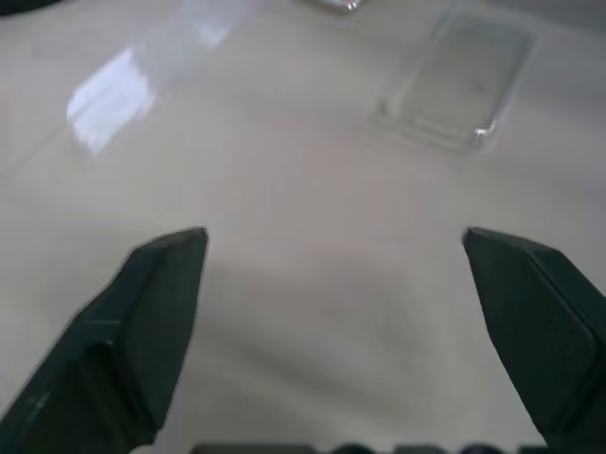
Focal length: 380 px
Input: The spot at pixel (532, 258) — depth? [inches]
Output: 2.8
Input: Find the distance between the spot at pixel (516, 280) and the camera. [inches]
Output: 3.0
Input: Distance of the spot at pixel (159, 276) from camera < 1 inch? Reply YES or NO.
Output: NO.
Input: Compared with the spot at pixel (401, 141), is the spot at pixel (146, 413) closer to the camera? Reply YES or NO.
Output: YES.
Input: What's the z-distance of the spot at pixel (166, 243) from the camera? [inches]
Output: 3.1
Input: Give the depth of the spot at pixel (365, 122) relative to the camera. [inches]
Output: 7.8
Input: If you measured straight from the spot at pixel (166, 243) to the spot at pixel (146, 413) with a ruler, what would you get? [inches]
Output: 1.3
